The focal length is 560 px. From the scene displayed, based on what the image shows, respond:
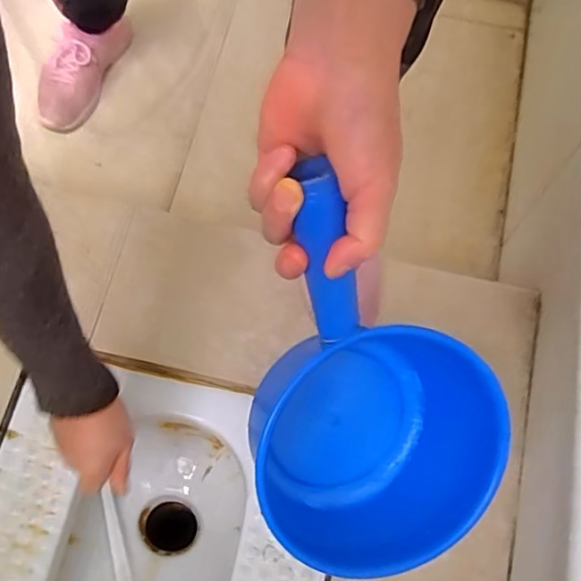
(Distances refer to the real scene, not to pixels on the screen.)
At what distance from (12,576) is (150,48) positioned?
0.908 m

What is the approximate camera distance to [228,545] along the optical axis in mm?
663

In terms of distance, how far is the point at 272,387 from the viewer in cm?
45.4

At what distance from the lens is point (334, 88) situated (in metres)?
0.309

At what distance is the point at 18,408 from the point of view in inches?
24.48

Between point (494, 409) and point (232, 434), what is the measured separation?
31.7cm

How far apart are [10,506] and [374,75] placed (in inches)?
21.91

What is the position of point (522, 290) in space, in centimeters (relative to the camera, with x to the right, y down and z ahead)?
(27.5, 1.3, 73.3)

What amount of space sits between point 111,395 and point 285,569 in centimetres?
28.0

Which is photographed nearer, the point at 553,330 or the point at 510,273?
the point at 553,330

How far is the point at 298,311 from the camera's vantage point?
0.714 metres

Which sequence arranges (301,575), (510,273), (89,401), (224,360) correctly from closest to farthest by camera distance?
(89,401) → (301,575) → (224,360) → (510,273)

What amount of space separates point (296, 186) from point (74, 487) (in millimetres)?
455

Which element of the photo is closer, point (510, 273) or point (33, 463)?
point (33, 463)

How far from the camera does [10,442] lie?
602 mm

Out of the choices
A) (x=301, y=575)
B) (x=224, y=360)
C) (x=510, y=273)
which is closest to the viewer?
(x=301, y=575)

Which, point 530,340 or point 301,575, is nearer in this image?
point 301,575

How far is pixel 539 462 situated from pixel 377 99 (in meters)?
0.466

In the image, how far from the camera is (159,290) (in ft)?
2.227

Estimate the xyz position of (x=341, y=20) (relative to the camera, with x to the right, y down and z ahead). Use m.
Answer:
(0.021, -0.120, 0.311)

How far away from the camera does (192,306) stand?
2.254 ft

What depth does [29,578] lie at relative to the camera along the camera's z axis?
534mm

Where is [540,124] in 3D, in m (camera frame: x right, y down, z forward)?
(0.371, -0.228, 0.991)
